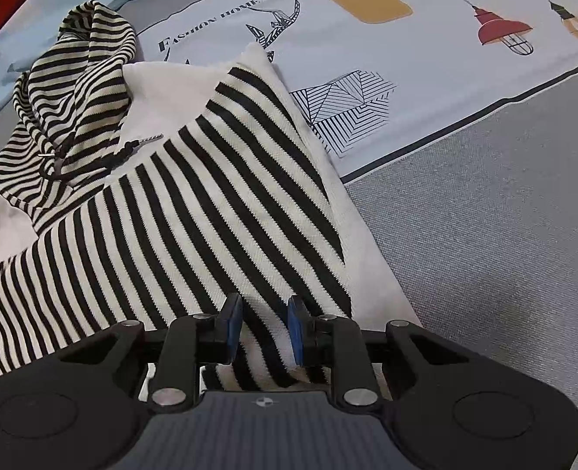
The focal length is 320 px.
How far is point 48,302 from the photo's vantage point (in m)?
0.197

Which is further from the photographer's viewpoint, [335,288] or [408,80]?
[408,80]

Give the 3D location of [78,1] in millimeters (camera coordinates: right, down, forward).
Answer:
(-357, -406, 369)

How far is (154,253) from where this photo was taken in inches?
7.78

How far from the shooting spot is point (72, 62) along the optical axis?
29.9 centimetres

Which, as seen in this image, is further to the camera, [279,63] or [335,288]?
[279,63]

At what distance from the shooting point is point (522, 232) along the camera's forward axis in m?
0.162

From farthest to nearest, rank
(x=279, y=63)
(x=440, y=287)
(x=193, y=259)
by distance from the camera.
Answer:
(x=279, y=63) → (x=193, y=259) → (x=440, y=287)

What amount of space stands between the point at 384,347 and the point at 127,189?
0.208 meters

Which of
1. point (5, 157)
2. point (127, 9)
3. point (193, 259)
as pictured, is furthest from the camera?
point (127, 9)

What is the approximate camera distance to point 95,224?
211 mm

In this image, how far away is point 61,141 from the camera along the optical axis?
0.277 metres

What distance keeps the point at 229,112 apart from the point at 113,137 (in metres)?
0.127

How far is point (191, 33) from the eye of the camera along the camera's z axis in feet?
0.978

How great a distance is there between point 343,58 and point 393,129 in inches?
3.22

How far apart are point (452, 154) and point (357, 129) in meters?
0.066

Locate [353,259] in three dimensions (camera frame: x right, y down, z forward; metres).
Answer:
(0.034, 0.013, 0.171)

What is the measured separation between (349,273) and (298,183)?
61 mm

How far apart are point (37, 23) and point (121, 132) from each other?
0.433 meters

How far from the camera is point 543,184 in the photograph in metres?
0.165

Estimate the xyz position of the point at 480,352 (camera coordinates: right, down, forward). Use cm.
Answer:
(10.6, 6.4, 14.9)

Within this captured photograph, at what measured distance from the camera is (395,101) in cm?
21.0

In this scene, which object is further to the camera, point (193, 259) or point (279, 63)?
point (279, 63)
